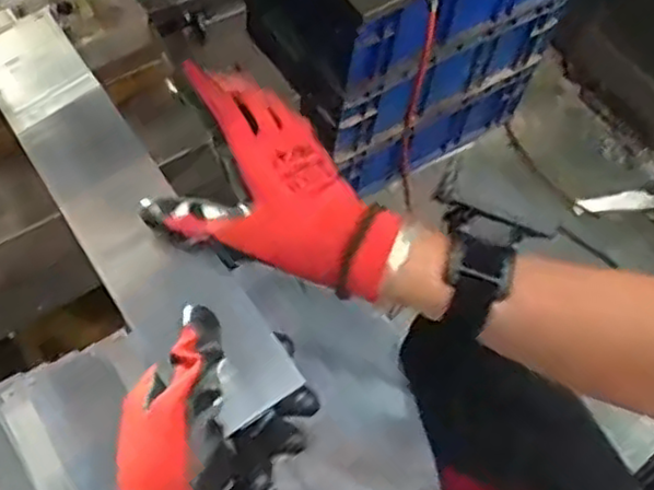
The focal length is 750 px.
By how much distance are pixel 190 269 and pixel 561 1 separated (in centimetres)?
104.3

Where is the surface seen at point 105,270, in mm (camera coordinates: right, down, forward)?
(-128, 14, 436)

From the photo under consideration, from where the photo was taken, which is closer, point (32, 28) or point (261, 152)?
point (261, 152)

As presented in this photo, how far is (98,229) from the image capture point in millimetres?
447

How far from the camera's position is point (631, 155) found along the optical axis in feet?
4.850

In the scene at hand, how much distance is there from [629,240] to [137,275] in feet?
3.808

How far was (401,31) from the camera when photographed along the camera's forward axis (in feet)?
3.210

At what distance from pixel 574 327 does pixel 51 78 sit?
37.0 centimetres

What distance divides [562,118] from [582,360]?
121.7cm

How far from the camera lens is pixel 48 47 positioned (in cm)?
51.2

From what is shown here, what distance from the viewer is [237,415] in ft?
1.326

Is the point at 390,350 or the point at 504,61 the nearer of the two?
the point at 390,350

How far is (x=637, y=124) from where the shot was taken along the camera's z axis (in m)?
1.472

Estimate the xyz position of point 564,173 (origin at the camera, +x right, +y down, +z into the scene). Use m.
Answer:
(0.470, -0.143, 1.490)

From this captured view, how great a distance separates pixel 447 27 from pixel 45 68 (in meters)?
0.710

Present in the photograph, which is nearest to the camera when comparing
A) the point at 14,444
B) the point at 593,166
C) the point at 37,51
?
the point at 37,51

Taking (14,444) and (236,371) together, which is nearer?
(236,371)

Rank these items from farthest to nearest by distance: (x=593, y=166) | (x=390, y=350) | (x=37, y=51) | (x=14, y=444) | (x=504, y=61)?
(x=593, y=166) → (x=504, y=61) → (x=390, y=350) → (x=14, y=444) → (x=37, y=51)

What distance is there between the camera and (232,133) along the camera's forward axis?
41.8 cm

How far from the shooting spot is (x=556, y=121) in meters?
1.540

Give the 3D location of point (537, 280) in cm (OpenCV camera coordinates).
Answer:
(11.6, 1.9, 41.9)

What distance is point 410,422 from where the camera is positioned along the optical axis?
614 mm

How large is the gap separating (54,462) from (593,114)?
4.229 ft
